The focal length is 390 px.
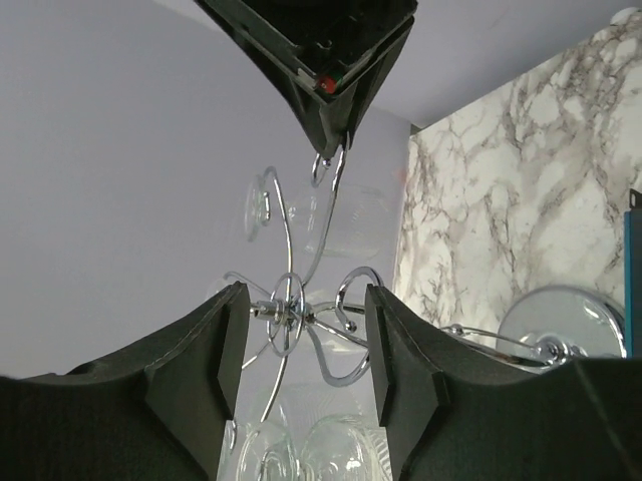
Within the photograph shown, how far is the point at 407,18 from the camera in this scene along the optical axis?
0.169 metres

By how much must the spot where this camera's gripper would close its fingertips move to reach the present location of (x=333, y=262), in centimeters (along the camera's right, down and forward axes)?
(2.2, 0.9, 51.6)

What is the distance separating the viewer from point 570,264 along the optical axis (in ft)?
1.412

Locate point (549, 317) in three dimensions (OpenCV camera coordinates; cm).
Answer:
(24.0, 7.7, 41.6)

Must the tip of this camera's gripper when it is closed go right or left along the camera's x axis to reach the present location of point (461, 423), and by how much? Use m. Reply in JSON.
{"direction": "right", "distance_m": 0.026}

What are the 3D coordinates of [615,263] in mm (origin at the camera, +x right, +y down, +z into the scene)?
(292, 18, 390)

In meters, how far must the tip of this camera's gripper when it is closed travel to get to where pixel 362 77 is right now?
0.114

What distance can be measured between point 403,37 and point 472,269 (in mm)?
424

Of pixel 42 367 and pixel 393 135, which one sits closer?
pixel 42 367

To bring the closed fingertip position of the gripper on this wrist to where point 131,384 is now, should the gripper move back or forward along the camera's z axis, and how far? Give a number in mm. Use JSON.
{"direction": "back", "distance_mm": 85}

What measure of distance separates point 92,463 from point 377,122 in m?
0.752

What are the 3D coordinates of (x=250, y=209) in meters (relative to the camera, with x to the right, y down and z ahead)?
(-0.114, -0.055, 0.607)

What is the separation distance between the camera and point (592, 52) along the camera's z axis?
0.468 meters

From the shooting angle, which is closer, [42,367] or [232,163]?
[42,367]

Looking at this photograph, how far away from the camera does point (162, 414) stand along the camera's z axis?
7.6 centimetres

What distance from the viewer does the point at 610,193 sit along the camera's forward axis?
41.0cm

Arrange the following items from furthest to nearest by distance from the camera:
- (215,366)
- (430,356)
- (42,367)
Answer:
(42,367) > (215,366) > (430,356)

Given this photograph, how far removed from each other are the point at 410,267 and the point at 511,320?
0.759 feet

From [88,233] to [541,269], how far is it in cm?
56.0

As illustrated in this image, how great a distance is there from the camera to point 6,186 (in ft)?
1.521

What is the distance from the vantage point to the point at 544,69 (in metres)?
0.525

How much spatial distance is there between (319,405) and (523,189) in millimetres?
435

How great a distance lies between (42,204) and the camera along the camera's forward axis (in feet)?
1.571

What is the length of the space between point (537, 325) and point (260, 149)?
0.458 m

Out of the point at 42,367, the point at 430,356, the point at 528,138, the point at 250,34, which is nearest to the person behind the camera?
the point at 430,356

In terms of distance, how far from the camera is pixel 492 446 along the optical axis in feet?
0.173

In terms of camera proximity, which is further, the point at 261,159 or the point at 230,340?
the point at 261,159
